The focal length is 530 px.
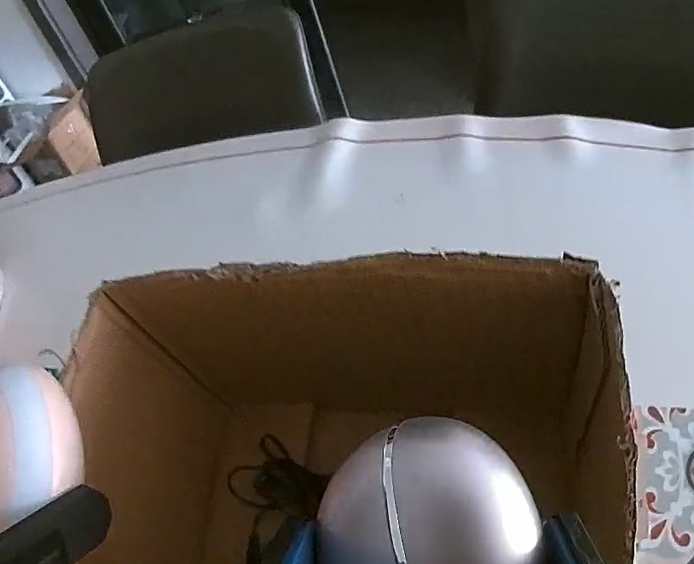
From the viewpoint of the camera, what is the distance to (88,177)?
670 millimetres

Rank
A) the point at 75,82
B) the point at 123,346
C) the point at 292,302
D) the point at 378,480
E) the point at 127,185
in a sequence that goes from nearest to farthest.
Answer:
the point at 378,480, the point at 292,302, the point at 123,346, the point at 127,185, the point at 75,82

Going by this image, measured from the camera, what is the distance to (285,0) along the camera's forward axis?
1.356 metres

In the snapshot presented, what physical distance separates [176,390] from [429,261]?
0.608 ft

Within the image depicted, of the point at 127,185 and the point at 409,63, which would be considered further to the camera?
the point at 409,63

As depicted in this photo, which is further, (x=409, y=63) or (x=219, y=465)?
(x=409, y=63)

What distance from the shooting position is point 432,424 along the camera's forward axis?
108 mm

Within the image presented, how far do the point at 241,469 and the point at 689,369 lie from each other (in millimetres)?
304

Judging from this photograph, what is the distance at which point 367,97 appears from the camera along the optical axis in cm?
187.0

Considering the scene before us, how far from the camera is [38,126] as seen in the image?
1531mm

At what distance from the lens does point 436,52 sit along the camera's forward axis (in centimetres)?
198.2

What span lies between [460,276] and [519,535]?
4.47 inches

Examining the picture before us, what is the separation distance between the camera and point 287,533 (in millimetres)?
104

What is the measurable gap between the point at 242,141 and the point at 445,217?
27.8cm

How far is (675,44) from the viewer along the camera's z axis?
49.7cm

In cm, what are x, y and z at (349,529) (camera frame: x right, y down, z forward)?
(-0.1, 5.1, 10.1)

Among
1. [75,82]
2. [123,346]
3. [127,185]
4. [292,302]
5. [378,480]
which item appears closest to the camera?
[378,480]

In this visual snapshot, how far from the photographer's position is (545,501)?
0.256 meters

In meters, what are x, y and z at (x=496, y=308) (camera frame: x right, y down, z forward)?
(0.059, 0.010, 0.202)

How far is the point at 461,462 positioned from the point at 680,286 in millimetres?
317

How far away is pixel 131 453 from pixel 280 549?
192 mm

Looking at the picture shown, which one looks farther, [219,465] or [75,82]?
[75,82]

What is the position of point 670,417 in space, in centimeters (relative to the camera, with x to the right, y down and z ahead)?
(20.0, 7.8, 27.3)
